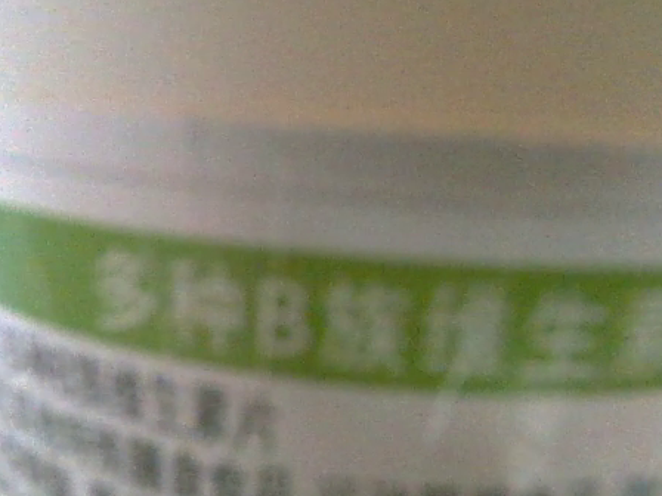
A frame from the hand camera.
Find the distance between the surface at (254,27) and the camera. [cm] Answer: 3.2 centimetres
From this vantage point, how far off is the surface at (274,102) in cm? Answer: 3.2 centimetres
How far does the surface at (274,102) sit from the surface at (656,45) in cm? Answer: 2.2 centimetres
How far is it from the surface at (395,458) over to the surface at (254,27) in cm? Answer: 2.5 centimetres
What's the range from the camera to the surface at (253,104) in cm? Answer: 3.2 centimetres
